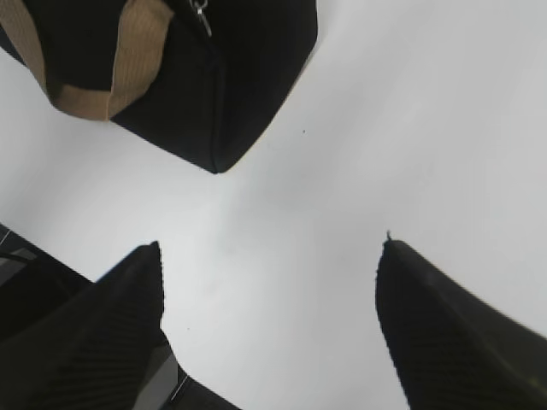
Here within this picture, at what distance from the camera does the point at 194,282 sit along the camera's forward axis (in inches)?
15.02

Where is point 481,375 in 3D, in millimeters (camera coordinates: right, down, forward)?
(33, 30, 68)

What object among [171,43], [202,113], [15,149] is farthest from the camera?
[15,149]

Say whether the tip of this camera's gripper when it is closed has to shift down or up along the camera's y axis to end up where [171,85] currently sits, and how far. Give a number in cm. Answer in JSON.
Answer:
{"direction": "up", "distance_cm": 8.9}

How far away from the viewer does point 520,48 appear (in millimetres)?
398

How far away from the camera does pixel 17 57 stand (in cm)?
36.5

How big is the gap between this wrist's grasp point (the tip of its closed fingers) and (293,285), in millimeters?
271

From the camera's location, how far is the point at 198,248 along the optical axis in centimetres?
38.3

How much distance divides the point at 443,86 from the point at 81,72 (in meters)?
0.310

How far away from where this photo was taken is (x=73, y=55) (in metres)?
0.295

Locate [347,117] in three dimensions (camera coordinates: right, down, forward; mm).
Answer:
(67, -67, 391)

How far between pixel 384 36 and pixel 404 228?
0.592 ft

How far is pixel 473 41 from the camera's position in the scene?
1.302 ft

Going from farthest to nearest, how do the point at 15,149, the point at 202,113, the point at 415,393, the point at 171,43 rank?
the point at 15,149 → the point at 202,113 → the point at 171,43 → the point at 415,393

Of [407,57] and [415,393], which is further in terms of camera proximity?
[407,57]

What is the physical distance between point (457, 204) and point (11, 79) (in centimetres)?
42.3

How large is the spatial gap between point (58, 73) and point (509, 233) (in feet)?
1.340

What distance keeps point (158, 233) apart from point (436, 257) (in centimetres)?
25.6

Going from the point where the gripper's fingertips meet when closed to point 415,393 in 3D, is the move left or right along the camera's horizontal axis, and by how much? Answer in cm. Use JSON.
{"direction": "right", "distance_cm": 3.3}

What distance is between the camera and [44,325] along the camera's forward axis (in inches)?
3.11

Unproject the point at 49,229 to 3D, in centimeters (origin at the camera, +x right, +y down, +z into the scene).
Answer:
(-20.2, 3.6, 37.9)

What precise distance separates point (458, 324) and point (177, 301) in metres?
0.335

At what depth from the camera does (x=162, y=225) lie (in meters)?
0.382

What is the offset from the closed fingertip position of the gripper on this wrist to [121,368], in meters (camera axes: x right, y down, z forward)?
(-0.032, 0.013, -0.030)

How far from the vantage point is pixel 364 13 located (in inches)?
15.51

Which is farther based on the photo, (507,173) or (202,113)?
(507,173)

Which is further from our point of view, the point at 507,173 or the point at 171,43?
the point at 507,173
